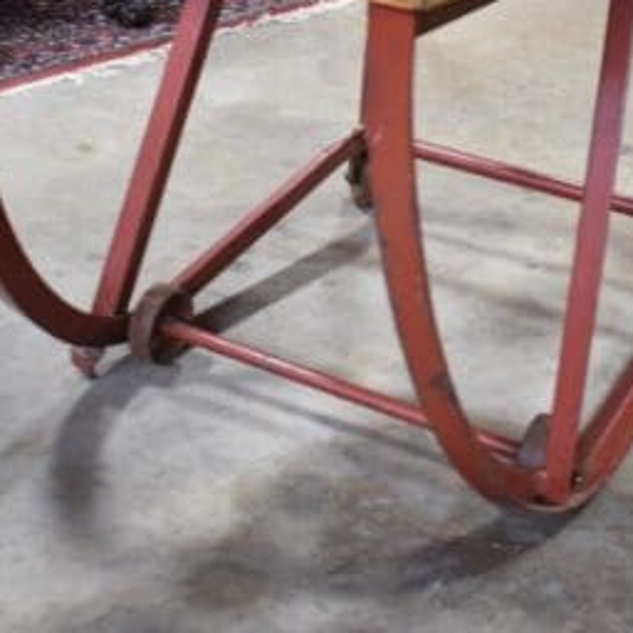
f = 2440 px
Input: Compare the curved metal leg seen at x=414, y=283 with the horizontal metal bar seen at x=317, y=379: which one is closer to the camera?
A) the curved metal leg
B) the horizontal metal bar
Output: A
